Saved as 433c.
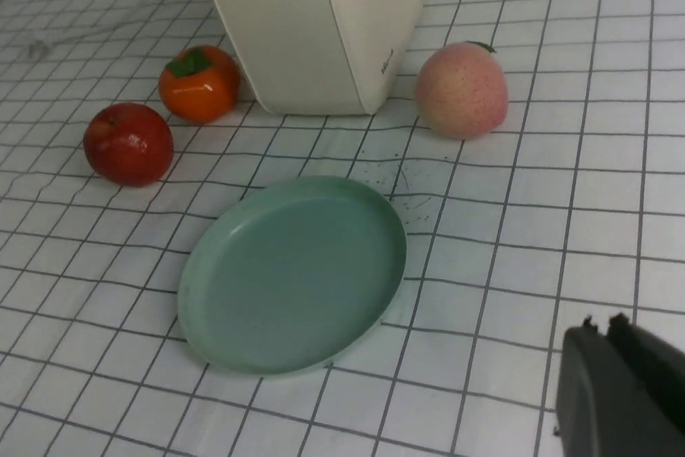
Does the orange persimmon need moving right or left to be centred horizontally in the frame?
right

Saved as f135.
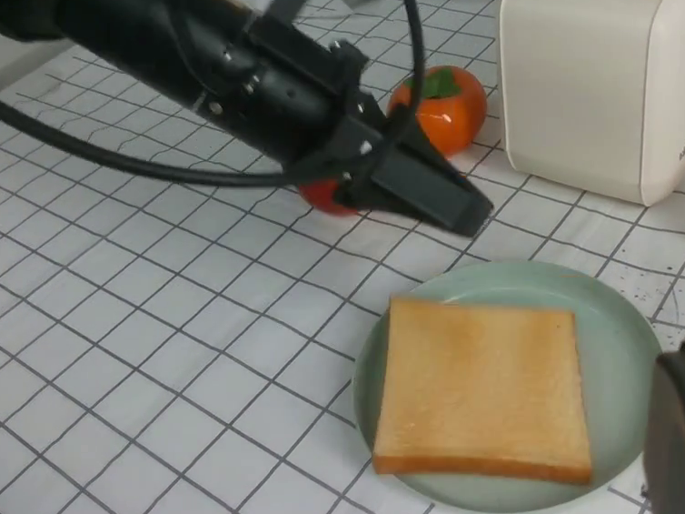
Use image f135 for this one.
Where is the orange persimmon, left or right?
right

